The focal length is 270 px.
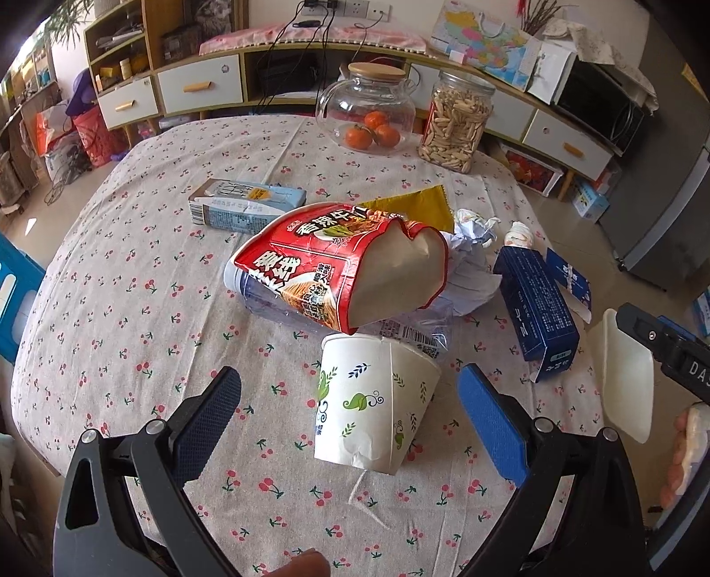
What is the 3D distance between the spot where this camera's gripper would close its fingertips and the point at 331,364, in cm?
4.0

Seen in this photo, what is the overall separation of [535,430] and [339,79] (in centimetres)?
103.7

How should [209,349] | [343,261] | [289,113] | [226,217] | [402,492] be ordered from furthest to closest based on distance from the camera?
[289,113]
[226,217]
[209,349]
[402,492]
[343,261]

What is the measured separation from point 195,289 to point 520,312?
30.4cm

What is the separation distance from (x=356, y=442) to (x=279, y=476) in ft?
0.249

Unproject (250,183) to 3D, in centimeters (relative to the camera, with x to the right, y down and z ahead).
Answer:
(-10.7, -11.9, 26.6)

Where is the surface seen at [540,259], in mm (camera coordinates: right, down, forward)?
(199, -36, 234)

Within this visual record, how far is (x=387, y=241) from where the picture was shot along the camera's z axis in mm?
140

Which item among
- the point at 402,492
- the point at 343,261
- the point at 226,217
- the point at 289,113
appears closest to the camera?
the point at 343,261

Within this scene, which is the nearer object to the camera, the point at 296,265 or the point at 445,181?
the point at 296,265

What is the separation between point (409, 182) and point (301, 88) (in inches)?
29.83

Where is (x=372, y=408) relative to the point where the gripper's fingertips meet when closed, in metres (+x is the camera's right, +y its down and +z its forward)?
(0.013, 0.030, 0.014)

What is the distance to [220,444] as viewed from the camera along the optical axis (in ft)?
0.535

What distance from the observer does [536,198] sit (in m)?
0.938

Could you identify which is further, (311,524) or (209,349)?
(209,349)

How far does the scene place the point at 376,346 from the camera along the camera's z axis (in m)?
0.165

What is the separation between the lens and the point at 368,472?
0.165 meters

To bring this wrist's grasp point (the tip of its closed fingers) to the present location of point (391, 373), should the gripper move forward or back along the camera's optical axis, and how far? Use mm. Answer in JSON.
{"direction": "forward", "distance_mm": 27}

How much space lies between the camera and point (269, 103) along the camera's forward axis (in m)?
0.767

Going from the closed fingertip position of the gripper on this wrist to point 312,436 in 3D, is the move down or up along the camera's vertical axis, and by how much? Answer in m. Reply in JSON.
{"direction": "down", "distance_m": 0.068}

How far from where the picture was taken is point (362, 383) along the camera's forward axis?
0.502ft

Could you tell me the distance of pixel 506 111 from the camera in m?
0.683

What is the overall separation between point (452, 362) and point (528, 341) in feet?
0.257

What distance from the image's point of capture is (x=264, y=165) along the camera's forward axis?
1.068 feet

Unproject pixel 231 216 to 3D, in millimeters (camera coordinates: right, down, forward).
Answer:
(-115, -75, 242)

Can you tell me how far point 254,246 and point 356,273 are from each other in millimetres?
78
